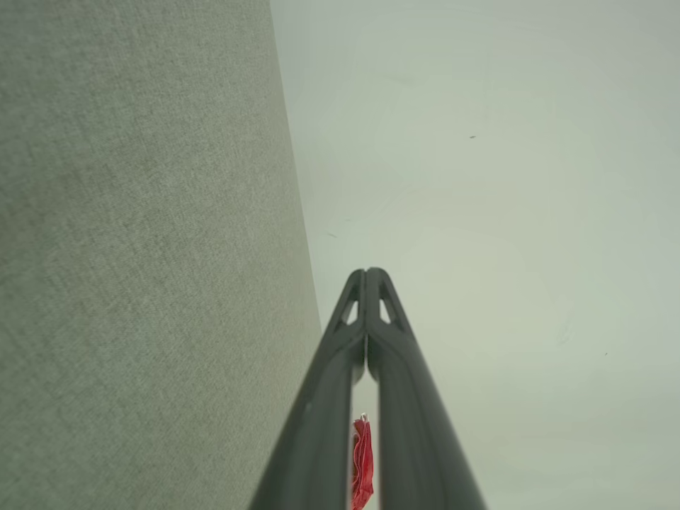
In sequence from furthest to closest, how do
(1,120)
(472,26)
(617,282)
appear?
(617,282)
(472,26)
(1,120)

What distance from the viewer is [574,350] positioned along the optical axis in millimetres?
547

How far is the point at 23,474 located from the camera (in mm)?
121

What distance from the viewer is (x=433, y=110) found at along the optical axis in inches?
17.53

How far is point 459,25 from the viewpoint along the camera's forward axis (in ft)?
1.337

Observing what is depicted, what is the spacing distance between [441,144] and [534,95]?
0.124 m

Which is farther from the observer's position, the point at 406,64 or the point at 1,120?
the point at 406,64

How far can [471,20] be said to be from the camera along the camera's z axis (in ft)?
1.323

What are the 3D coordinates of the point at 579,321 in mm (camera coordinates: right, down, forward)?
(386, 108, 523)

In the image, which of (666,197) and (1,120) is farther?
(666,197)

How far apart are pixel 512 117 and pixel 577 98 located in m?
0.081

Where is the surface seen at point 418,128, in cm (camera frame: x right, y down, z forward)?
(10.4, -16.8, 45.7)

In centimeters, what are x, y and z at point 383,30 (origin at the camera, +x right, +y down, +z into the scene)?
(5.4, -27.5, 42.5)

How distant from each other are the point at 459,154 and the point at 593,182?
0.597 ft

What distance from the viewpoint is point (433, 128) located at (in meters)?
0.452

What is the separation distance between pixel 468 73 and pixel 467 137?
7.6 centimetres

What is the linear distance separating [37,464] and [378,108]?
467mm

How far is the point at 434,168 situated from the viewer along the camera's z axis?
46.8 centimetres

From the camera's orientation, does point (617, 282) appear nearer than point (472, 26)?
No

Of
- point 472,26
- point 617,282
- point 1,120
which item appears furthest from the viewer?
point 617,282

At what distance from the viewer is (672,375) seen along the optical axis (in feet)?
1.726

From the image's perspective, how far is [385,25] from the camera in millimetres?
423

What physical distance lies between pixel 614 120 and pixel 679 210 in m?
0.164
